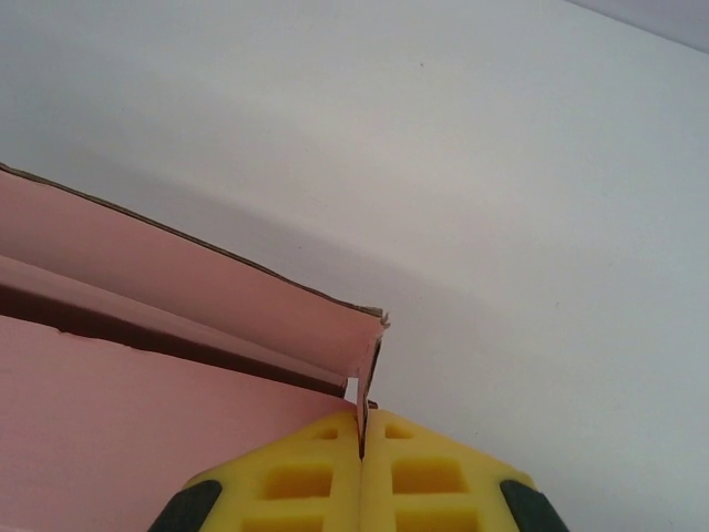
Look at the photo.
more distant: pixel column 440, row 406 or pixel column 165, row 110:
Pixel column 165, row 110
pixel column 688, row 492 observed depth:
20.6 cm
sensor-to-pixel column 483, row 387 distance:
21.5 cm
depth at pixel column 44, row 34:
28.1 cm
